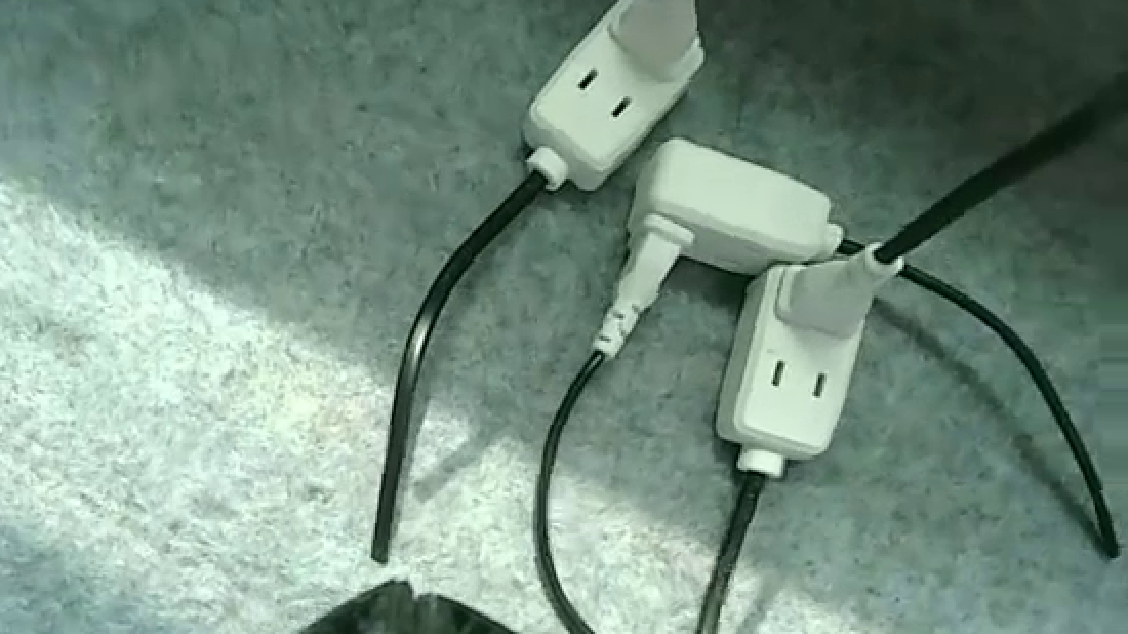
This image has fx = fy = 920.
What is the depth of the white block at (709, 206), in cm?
25.1
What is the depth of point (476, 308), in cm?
26.0
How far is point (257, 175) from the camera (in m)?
0.256
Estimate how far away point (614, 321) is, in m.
0.247
